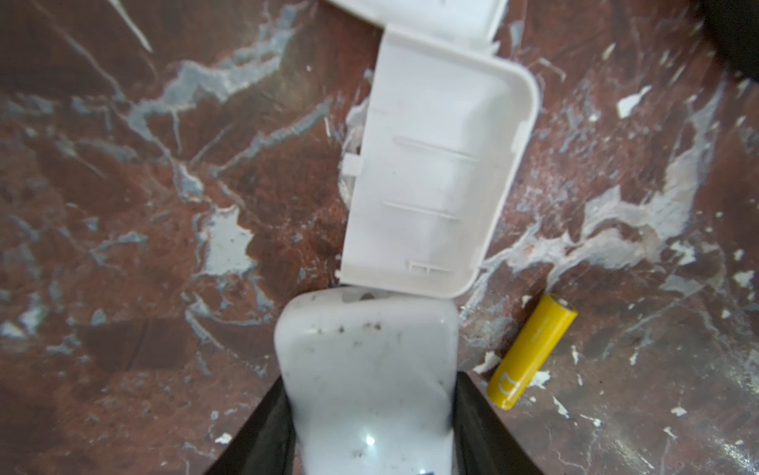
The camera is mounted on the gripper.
> How far must the end effector travel sideways and vertically to aim directly at the yellow battery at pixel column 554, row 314?
A) 2.3 inches to the right and 1.1 inches down B) 2.3 inches to the left and 1.1 inches down C) 2.3 inches to the right and 1.1 inches up D) 2.3 inches to the left and 1.1 inches up
C
